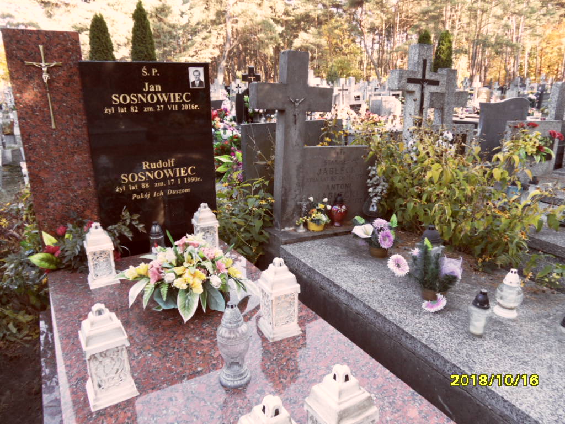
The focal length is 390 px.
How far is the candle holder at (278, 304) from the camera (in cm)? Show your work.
Edges: (277, 257), (279, 340)
Actual span ≈ 30.7 cm
Apparent span = √((279 - 277)² + (340 - 257)²) = 83 px
Depth = focal length × actual span / apparent span = 390 × 30.7 / 83 = 144.3 cm
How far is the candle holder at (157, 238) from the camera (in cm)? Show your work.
Edges: (155, 221), (150, 251)
Actual span ≈ 16.6 cm
Apparent span = √((155 - 150)² + (251 - 221)²) = 30 px
Depth = focal length × actual span / apparent span = 390 × 16.6 / 30 = 215.8 cm
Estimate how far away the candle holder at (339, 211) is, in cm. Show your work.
Edges: (343, 196), (332, 224)
Actual span ≈ 19.6 cm
Apparent span = √((343 - 332)² + (224 - 196)²) = 30 px
Depth = focal length × actual span / apparent span = 390 × 19.6 / 30 = 254.8 cm
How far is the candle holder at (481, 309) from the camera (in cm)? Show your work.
Edges: (479, 290), (479, 336)
Actual span ≈ 19.0 cm
Apparent span = 336 - 290 = 46 px
Depth = focal length × actual span / apparent span = 390 × 19.0 / 46 = 161.1 cm
